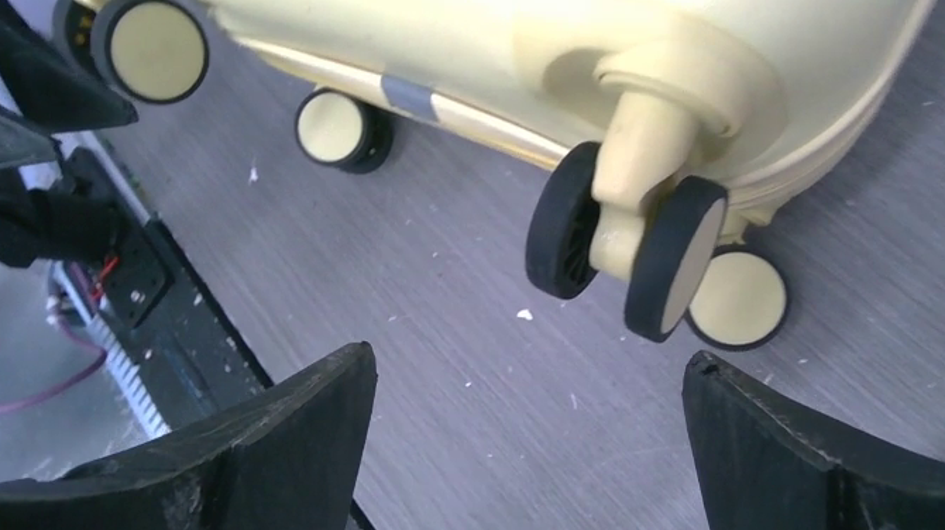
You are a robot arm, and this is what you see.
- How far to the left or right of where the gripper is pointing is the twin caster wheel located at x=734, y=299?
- Probably 4.0 inches to the right.
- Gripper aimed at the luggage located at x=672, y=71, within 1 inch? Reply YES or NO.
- NO
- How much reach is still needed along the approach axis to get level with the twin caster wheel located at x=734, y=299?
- Close to 4.3 inches.
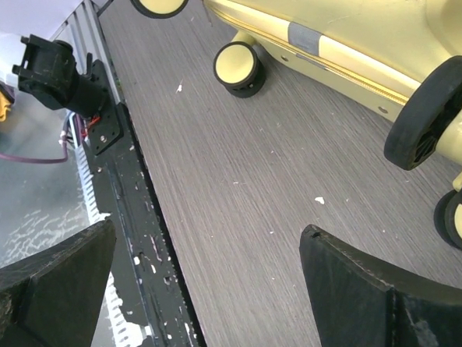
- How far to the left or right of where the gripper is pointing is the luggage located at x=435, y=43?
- Probably 4.5 inches to the right.
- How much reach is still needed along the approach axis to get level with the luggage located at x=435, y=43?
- Close to 3.2 inches.
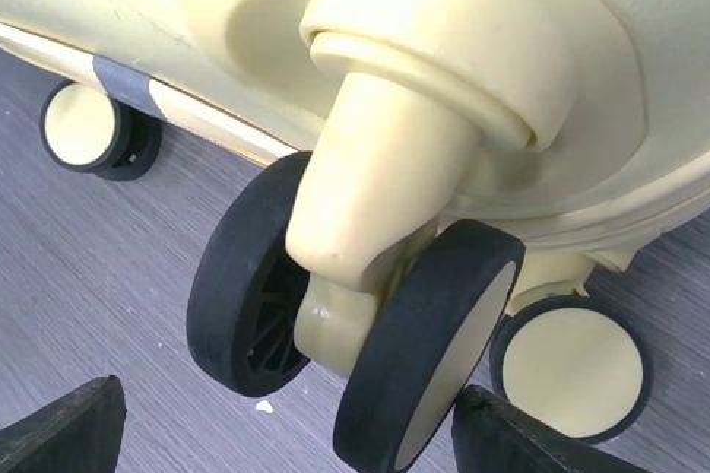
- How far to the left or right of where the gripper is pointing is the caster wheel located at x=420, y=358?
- Probably 1.0 inches to the right.
